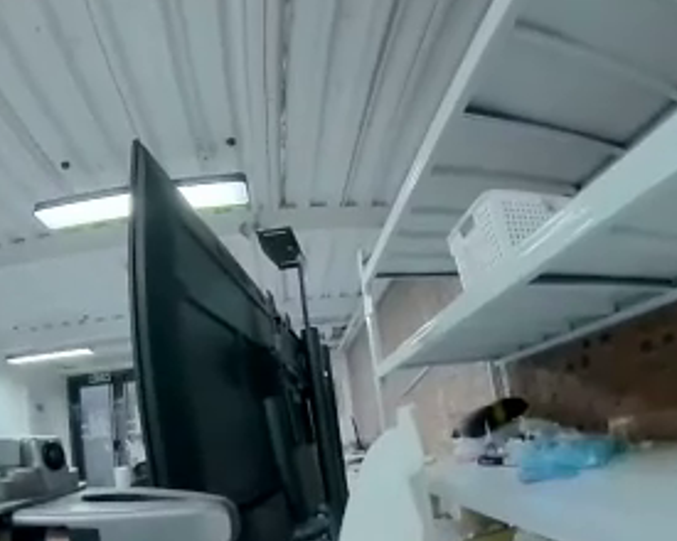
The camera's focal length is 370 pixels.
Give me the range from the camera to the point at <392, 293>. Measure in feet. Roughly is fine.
11

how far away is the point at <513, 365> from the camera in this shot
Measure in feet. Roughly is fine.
5

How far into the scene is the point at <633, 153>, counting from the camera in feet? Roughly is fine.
1

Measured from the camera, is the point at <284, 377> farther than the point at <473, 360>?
no

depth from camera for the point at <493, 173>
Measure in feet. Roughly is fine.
3

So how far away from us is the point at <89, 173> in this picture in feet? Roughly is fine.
7

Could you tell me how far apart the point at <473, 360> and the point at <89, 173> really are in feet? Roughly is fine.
8

